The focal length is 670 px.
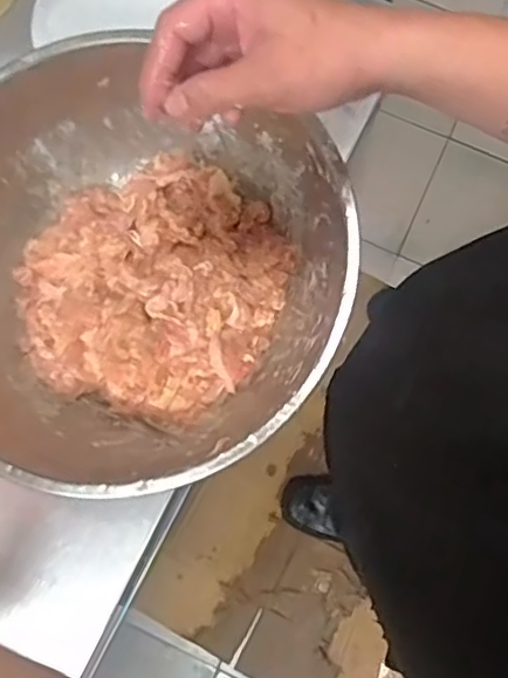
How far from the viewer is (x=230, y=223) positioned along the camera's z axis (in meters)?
0.57

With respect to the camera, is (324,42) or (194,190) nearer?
(324,42)

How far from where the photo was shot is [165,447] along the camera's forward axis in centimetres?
51.7

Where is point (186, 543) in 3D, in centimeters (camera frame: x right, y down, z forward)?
(-12.3, 39.4, 138.6)

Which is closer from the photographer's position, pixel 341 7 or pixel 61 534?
pixel 341 7

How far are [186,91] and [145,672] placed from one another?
125.5 cm

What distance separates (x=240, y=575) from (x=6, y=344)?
948 millimetres

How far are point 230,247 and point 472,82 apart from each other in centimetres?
27.0

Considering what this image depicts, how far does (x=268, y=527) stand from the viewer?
54.52 inches

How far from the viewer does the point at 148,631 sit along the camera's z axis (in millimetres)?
1379

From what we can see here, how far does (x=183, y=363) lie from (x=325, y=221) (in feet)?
0.52

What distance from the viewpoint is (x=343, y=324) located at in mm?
457

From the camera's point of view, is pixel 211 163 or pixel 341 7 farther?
pixel 211 163

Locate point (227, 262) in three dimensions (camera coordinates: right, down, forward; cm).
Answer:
(-2.0, -6.8, 56.6)

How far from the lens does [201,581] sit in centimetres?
137.9

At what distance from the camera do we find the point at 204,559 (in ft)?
4.54

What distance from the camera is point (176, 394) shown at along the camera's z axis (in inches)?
21.47

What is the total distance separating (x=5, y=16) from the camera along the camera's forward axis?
2.145 ft

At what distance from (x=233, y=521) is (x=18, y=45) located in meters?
0.99

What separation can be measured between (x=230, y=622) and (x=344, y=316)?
1.07m

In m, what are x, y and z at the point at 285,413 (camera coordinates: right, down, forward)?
(0.023, 0.047, 0.453)
